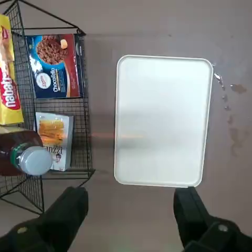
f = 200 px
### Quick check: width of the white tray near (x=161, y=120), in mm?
around 271 mm

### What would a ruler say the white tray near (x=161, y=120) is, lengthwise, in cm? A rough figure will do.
around 38 cm

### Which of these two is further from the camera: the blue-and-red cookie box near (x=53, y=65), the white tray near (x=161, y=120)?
the white tray

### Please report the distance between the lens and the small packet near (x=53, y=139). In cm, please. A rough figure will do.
around 56 cm

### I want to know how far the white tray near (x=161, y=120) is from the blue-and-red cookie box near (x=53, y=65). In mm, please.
around 322 mm

